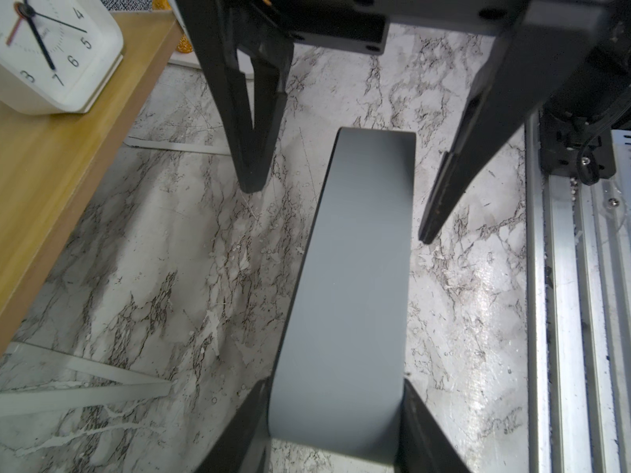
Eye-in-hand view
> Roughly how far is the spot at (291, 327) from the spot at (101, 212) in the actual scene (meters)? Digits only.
0.391
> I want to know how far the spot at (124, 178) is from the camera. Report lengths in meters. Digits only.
0.380
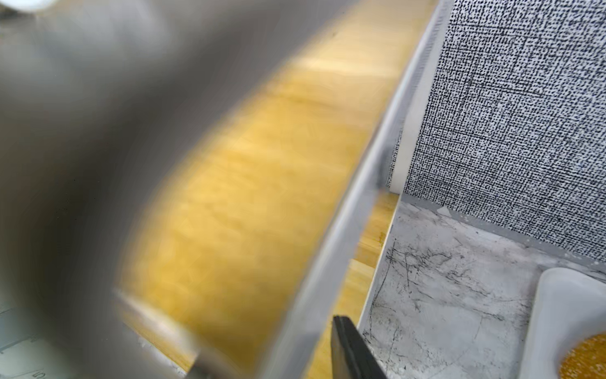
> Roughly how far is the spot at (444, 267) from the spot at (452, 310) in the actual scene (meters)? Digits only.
0.055
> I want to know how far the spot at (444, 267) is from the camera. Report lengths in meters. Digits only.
0.396
